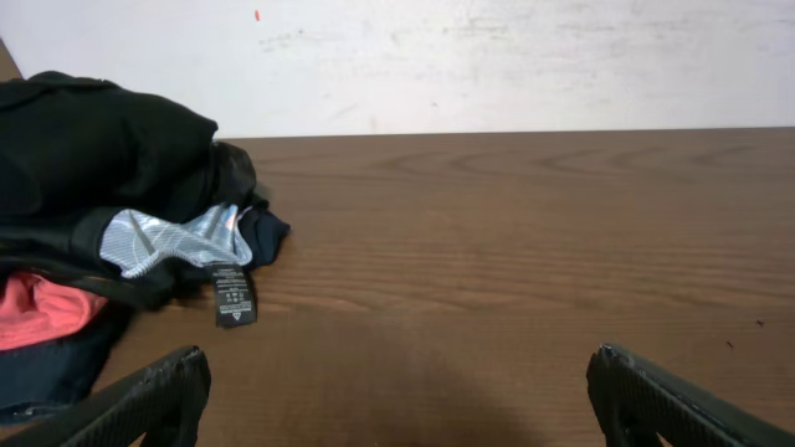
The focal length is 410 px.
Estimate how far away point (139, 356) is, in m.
0.284
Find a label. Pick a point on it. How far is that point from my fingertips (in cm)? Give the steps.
Where the fingertips would meet: at (396, 366), depth ≈ 9.5 cm
Label: at (232, 296), depth ≈ 30.2 cm
Forward = object depth − fingertip depth = 30.2 − 9.5 = 20.7 cm
Right of the fingertips ≈ -12.5 cm
Down from the fingertips ≈ 2.0 cm
Distance = √(forward² + right² + down²) = √(20.7² + (-12.5)² + 2.0²) = 24.3 cm
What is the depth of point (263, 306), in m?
0.322
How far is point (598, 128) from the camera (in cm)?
59.5
